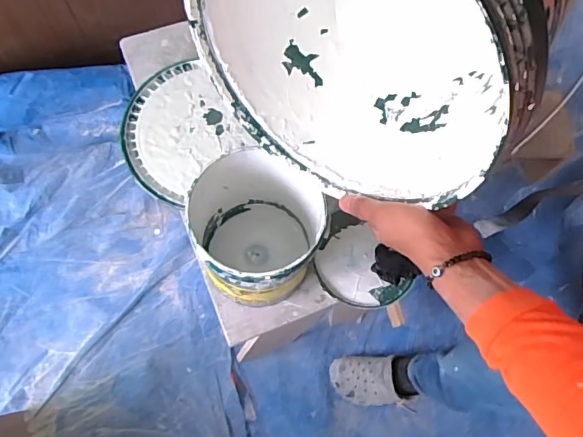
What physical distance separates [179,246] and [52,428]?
20.49 inches

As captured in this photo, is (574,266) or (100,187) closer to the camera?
(574,266)

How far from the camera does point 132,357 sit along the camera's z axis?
119.3cm

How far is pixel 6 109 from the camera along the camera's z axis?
4.020 feet

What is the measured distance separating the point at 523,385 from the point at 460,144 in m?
0.23

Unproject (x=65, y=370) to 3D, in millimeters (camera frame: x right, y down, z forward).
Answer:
(-549, 369, 1174)

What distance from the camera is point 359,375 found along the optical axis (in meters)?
1.17

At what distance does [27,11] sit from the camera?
1175 millimetres

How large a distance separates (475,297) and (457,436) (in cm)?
92.2

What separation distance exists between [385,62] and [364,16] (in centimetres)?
6.0

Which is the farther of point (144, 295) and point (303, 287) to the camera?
point (144, 295)

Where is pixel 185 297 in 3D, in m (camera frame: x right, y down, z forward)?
(-0.273, 0.204, 1.245)

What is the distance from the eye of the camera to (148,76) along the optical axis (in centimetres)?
85.8

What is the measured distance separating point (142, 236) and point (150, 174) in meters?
0.55

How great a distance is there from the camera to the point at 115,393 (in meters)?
1.17

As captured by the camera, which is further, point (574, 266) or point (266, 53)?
point (266, 53)

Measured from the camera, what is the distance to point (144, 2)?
1338mm

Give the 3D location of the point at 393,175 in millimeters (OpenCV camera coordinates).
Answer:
(106, -45, 502)

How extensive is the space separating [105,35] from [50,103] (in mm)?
255

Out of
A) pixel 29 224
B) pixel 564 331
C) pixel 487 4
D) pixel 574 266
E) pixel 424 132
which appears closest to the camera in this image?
pixel 487 4

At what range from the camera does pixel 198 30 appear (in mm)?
458

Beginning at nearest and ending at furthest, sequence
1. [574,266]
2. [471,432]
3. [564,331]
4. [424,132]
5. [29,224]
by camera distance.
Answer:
[564,331] → [574,266] → [424,132] → [471,432] → [29,224]

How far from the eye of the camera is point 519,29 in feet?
0.96
